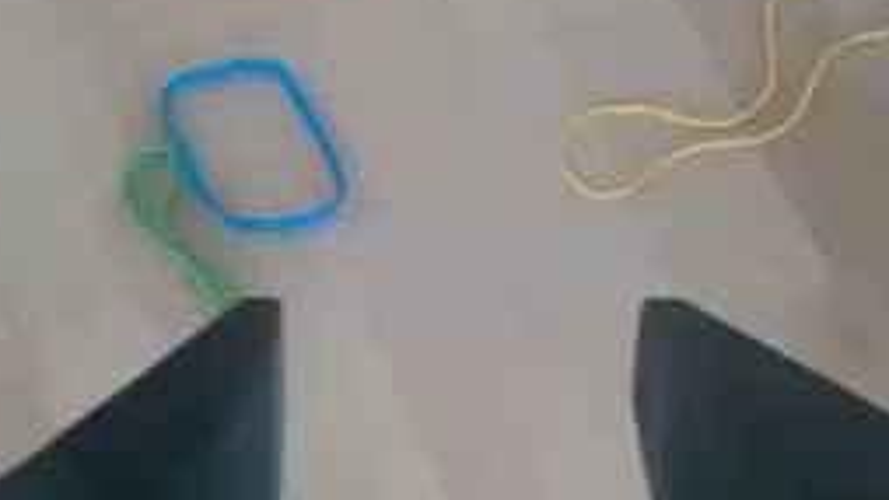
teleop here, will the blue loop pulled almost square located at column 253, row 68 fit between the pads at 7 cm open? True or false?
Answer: true
